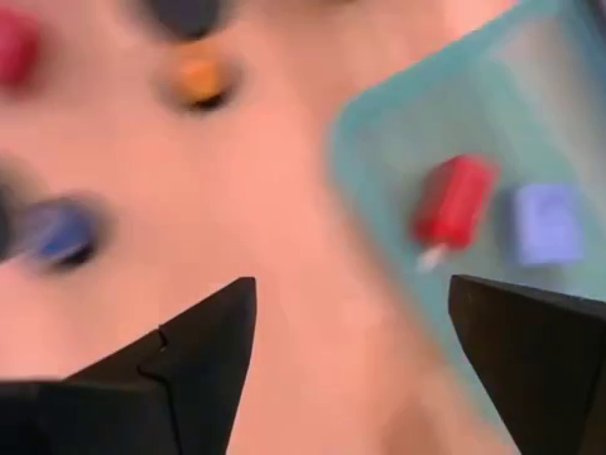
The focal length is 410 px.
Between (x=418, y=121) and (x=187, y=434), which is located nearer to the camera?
(x=187, y=434)

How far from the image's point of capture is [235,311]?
0.288 feet

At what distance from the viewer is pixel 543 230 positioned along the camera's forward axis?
273mm

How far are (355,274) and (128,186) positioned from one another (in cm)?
16.0

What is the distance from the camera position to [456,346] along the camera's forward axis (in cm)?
28.8

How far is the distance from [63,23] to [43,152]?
8.5cm

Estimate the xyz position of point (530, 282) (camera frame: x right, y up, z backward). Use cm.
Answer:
(17.1, -4.1, -30.0)

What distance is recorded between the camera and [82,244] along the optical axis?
0.250 meters

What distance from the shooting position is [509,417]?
0.080 meters

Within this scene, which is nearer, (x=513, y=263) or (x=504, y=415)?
(x=504, y=415)

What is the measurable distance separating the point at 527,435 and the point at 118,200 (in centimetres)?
25.4

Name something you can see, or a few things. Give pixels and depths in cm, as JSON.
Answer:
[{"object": "lavender block", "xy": [544, 221], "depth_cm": 27.4}]

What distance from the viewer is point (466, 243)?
247 mm

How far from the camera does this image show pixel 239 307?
90 millimetres

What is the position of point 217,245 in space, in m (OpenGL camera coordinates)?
(-0.055, -0.012, -0.271)

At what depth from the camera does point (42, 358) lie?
251 millimetres

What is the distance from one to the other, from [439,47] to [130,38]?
0.220m

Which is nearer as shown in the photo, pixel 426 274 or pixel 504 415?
pixel 504 415
